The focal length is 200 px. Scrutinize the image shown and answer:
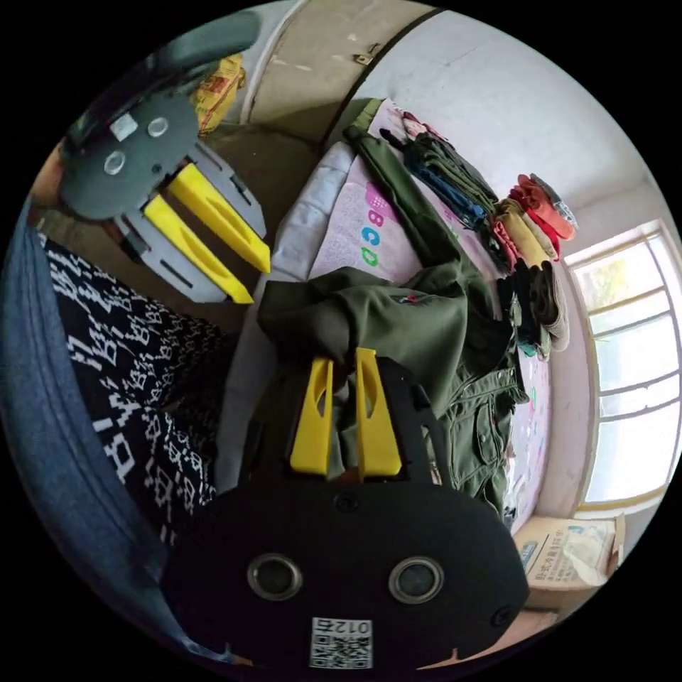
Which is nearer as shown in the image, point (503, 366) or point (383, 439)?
point (383, 439)

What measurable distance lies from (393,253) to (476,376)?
41.5 cm

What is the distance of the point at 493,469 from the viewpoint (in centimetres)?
45.8

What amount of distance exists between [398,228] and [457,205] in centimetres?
56.3

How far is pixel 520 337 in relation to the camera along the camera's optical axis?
0.681 meters

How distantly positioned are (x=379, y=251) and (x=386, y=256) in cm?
2.5

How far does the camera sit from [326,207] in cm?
37.3

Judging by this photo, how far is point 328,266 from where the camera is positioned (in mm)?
351

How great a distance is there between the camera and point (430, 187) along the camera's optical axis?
2.149 ft

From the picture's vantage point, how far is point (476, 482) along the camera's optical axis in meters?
0.418

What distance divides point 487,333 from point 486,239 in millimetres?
692

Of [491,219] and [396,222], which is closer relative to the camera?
[396,222]

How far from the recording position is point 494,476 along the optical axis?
447 mm

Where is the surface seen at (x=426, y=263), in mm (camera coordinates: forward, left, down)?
(493, -232, -230)

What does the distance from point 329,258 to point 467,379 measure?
47.2 cm

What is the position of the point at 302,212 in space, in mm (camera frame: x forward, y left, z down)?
(353, 84, -278)

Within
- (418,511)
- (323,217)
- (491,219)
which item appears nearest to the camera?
(418,511)

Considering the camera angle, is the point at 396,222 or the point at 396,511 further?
the point at 396,222

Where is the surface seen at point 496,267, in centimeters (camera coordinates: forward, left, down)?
(87.2, -87.5, -44.8)

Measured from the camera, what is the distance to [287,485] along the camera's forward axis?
0.047 metres

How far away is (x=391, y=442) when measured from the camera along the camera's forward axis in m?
0.066

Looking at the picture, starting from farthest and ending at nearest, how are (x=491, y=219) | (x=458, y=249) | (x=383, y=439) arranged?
(x=491, y=219), (x=458, y=249), (x=383, y=439)

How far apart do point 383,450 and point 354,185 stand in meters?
0.577
